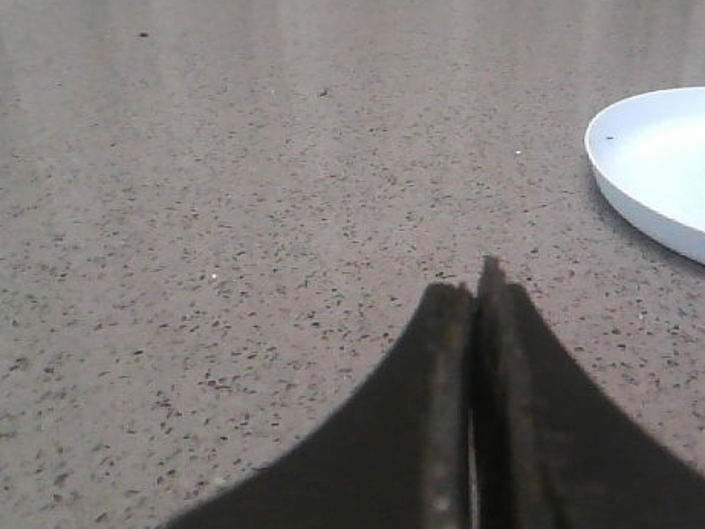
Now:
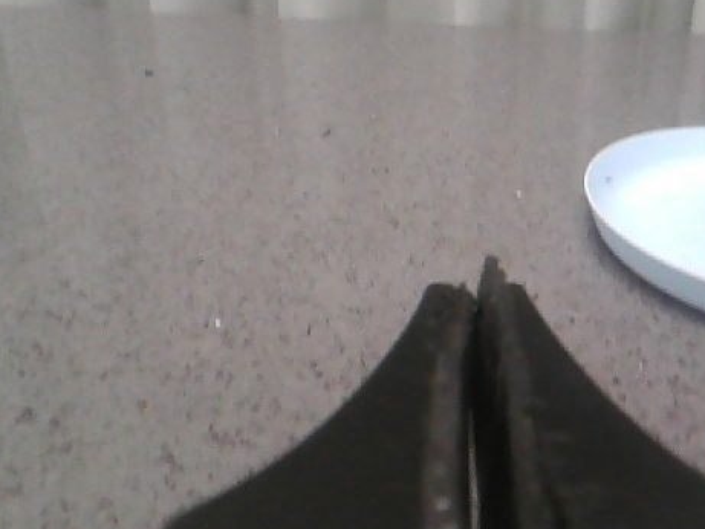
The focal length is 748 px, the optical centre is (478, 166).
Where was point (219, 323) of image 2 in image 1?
[215, 275]
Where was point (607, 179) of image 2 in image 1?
[609, 138]
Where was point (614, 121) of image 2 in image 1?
[614, 82]
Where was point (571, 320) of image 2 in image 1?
[571, 273]
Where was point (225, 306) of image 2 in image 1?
[221, 259]
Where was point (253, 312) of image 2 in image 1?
[250, 265]
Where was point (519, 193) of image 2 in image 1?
[518, 151]
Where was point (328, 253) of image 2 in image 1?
[325, 208]
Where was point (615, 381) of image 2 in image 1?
[615, 332]
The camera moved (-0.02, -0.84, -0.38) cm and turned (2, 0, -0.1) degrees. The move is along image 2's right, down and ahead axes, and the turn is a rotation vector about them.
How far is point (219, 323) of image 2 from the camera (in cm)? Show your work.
Match in image 1: (215, 275)
Lens distortion: small
Without the rotation = (215, 275) rotated by (-2, 0, 0.1) degrees = (213, 301)
Shift in y = 301 - 323 = -22 px
Pixels from centre = 301 - 166 = 135 px
Depth = (focal length * move down - pixels from centre * move ahead) / shift = (748 * (-0.84) - 135 * (-0.38)) / (-22) = (-628.32 - (-51.3)) / (-22) = -577.02 / (-22) = 26.2 cm
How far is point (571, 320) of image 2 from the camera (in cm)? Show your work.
Match in image 1: (571, 273)
Lens distortion: small
Without the rotation = (571, 273) rotated by (-2, 0, 0.1) degrees = (571, 300)
Shift in y = 300 - 320 = -20 px
Pixels from centre = 300 - 166 = 134 px
Depth = (focal length * move down - pixels from centre * move ahead) / shift = (748 * (-0.84) - 134 * (-0.38)) / (-20) = (-628.32 - (-50.92)) / (-20) = -577.4 / (-20) = 28.9 cm
